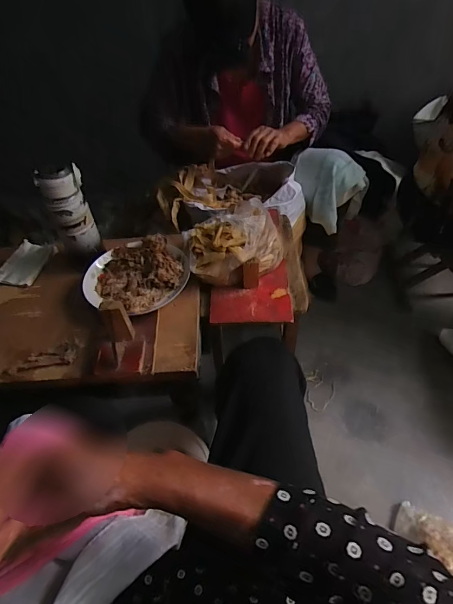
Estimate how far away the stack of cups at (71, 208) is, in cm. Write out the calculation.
Endpoints: (58, 170), (84, 253)
Actual span ≈ 18.1 cm
Span in the image = √((84 - 58)² + (253 - 170)²) = 87 px
Focal length ≈ 360 px
Distance = focal length × actual span / span in the image = 360 × 18.1 / 87 = 74.9 cm
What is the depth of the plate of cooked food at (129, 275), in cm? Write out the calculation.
Endpoints: (84, 298), (187, 258)
Actual span ≈ 23.1 cm
Span in the image = √((187 - 84)² + (298 - 258)²) = 110 px
Distance = focal length × actual span / span in the image = 360 × 23.1 / 110 = 75.6 cm
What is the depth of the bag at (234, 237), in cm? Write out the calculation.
Endpoints: (190, 270), (276, 228)
Actual span ≈ 20.9 cm
Span in the image = √((276 - 190)² + (270 - 228)²) = 96 px
Distance = focal length × actual span / span in the image = 360 × 20.9 / 96 = 78.4 cm
